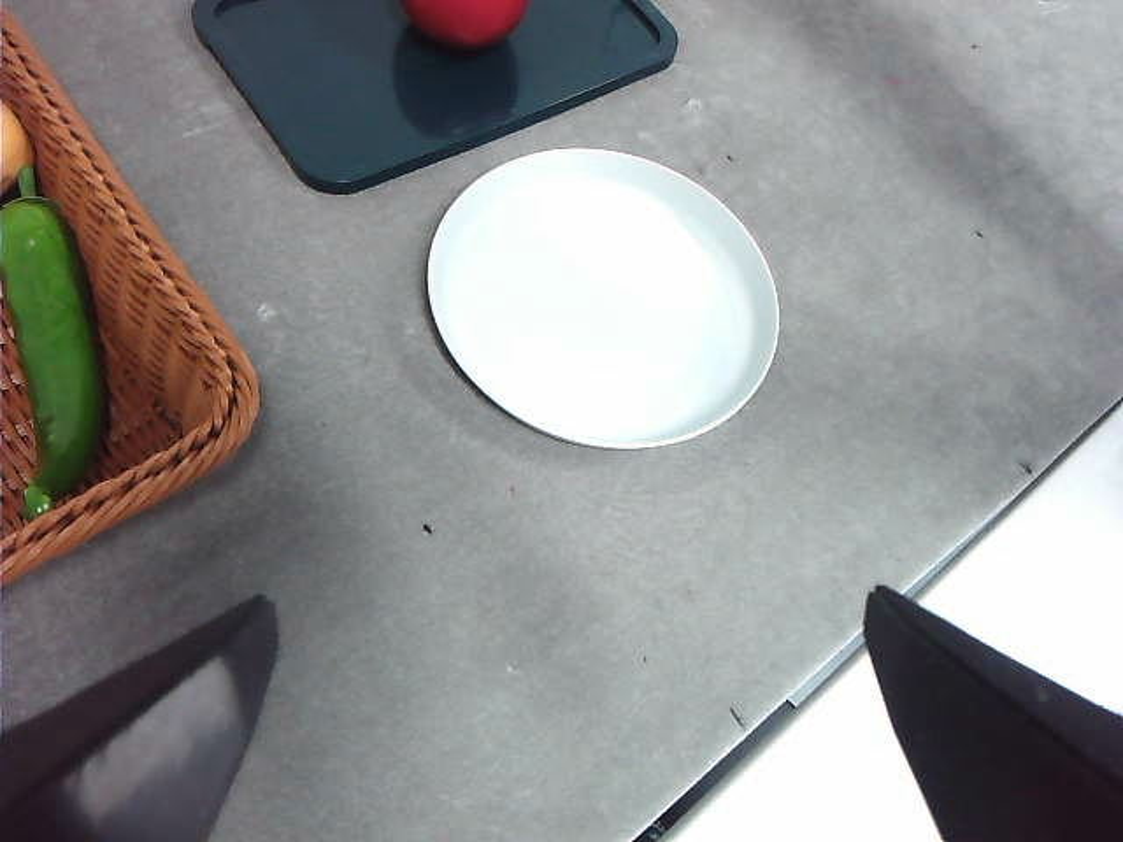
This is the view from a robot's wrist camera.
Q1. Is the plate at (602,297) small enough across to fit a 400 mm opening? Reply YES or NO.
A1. YES

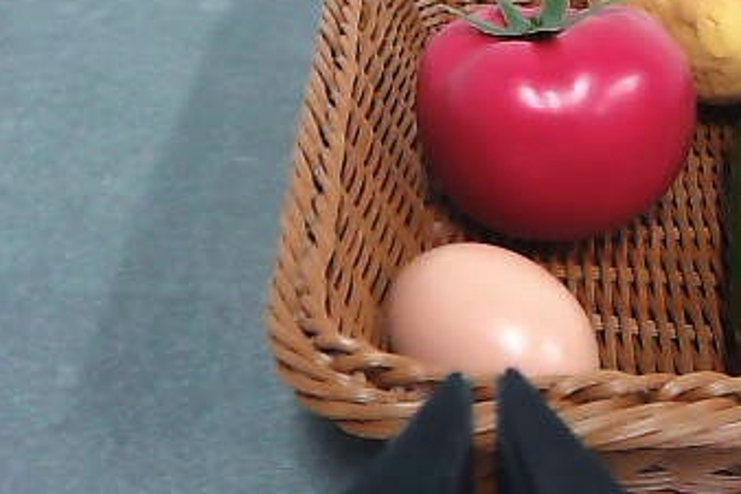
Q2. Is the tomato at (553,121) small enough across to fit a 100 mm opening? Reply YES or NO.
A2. YES

